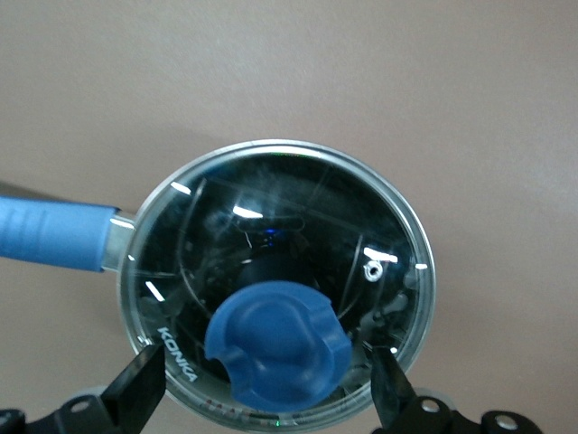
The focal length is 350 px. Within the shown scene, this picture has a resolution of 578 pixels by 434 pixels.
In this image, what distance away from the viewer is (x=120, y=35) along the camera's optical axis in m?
0.24

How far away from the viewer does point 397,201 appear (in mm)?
182

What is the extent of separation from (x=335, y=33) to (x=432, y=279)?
0.18 m

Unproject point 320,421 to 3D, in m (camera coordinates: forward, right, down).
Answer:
(0.200, 0.016, 0.115)

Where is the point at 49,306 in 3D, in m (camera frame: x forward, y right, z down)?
(0.274, -0.191, 0.068)

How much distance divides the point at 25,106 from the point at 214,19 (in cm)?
14.5

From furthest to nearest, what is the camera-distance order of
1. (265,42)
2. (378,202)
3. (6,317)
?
(6,317)
(265,42)
(378,202)

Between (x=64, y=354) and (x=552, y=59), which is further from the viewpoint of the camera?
(x=64, y=354)

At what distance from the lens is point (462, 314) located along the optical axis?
0.964 ft

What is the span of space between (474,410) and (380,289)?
21.4 centimetres

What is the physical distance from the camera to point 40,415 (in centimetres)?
29.1

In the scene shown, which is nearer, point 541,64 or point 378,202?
point 378,202

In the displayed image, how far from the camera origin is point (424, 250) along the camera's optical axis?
0.612 feet

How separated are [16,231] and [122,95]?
0.12 m

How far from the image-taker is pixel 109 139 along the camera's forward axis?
0.820 feet

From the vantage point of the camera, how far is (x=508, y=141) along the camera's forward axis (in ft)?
0.87

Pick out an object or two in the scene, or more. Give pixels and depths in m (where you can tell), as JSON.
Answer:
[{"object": "glass lid", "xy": [298, 227]}, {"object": "blue knob", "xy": [277, 344], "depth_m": 0.147}]

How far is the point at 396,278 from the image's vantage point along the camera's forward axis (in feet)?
0.63
